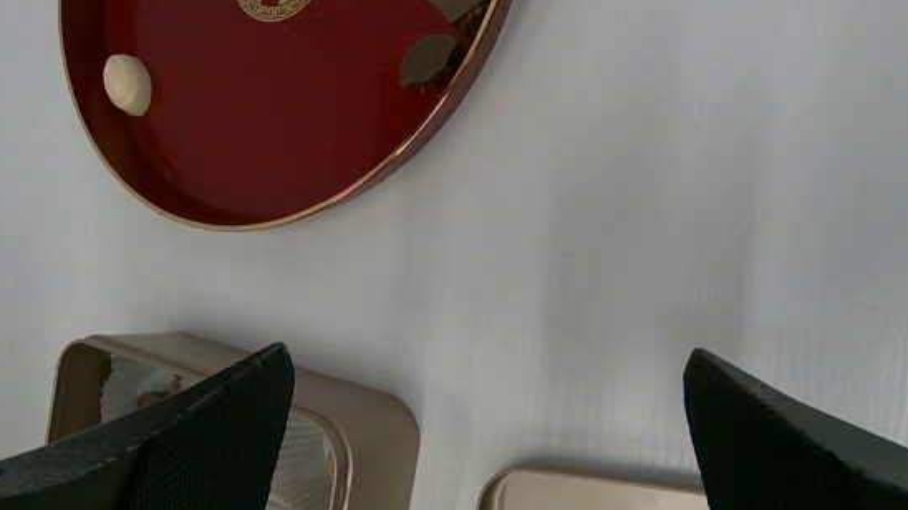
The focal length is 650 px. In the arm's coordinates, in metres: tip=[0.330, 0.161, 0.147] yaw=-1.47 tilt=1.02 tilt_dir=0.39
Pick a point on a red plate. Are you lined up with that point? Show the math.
Red plate: at (280, 115)
Spot straight below the gripper: (625, 354)
Offset right in the picture ≈ -0.179 m
Offset up in the picture ≈ 0.123 m
Picture right, in the arm's axes = (cos(yaw), sin(yaw)) = (cos(-1.47), sin(-1.47)) = (0.101, -0.995)
Picture up, in the arm's axes = (-sin(yaw), cos(yaw)) = (0.995, 0.101)
Move = offset right × picture right + offset up × picture up = -0.179 × (0.101, -0.995) + 0.123 × (0.995, 0.101) = (0.104, 0.191) m
New position = tip + move = (0.330, 0.161) + (0.104, 0.191) = (0.434, 0.352) m
Distance to move = √(0.104² + 0.191²) = 0.217 m
Lined up (within 0.02 m)? 0.217 ≥ 0.02, so no
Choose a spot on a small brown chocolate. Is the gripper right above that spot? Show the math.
Small brown chocolate: at (434, 57)
Spot straight below the gripper: (625, 354)
Offset right in the picture ≈ -0.080 m
Offset up in the picture ≈ 0.133 m
Picture right, in the arm's axes = (cos(yaw), sin(yaw)) = (cos(-1.47), sin(-1.47)) = (0.101, -0.995)
Picture up, in the arm's axes = (-sin(yaw), cos(yaw)) = (0.995, 0.101)
Move = offset right × picture right + offset up × picture up = -0.080 × (0.101, -0.995) + 0.133 × (0.995, 0.101) = (0.124, 0.093) m
New position = tip + move = (0.330, 0.161) + (0.124, 0.093) = (0.454, 0.254) m
Distance to move = √(0.124² + 0.093²) = 0.155 m
Lined up (within 0.02 m)? 0.155 ≥ 0.02, so no
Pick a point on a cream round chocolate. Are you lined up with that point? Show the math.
Cream round chocolate: at (128, 85)
Spot straight below the gripper: (625, 354)
Offset right in the picture ≈ -0.285 m
Offset up in the picture ≈ 0.152 m
Picture right, in the arm's axes = (cos(yaw), sin(yaw)) = (cos(-1.47), sin(-1.47)) = (0.101, -0.995)
Picture up, in the arm's axes = (-sin(yaw), cos(yaw)) = (0.995, 0.101)
Move = offset right × picture right + offset up × picture up = -0.285 × (0.101, -0.995) + 0.152 × (0.995, 0.101) = (0.122, 0.299) m
New position = tip + move = (0.330, 0.161) + (0.122, 0.299) = (0.452, 0.460) m
Distance to move = √(0.122² + 0.299²) = 0.323 m
Lined up (within 0.02 m)? 0.323 ≥ 0.02, so no
